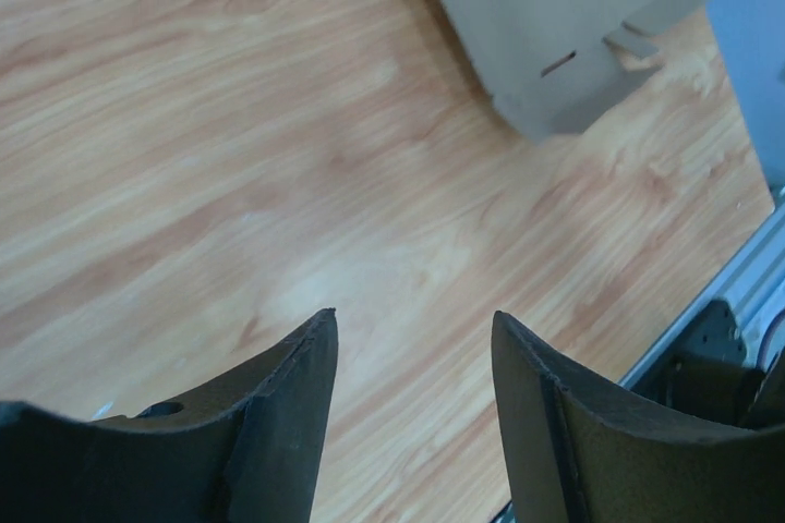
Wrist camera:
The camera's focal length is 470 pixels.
Distance the end effector must still advance to come level with the cardboard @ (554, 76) (centimetres)?
=> around 25.7 centimetres
Should the TCP slide left or right to align with the cardboard?
=> right
